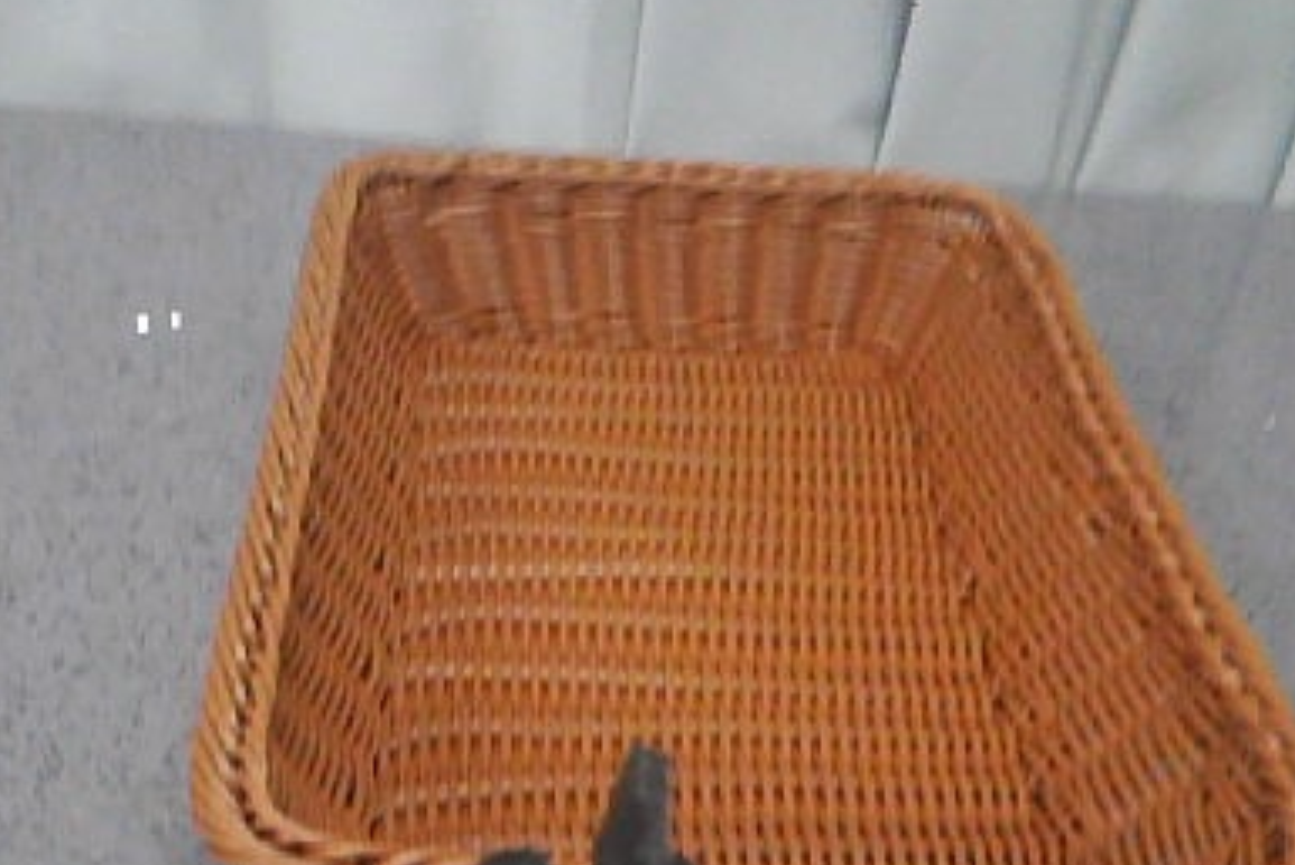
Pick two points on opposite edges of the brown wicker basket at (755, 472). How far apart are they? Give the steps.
Actual span ≈ 24.1 cm
Opposite edges: (238, 564), (1210, 570)
Span in pixels = √((1210 - 238)² + (570 - 564)²) = 972 px
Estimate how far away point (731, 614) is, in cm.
47.4
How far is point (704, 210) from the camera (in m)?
0.57
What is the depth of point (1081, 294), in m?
0.68
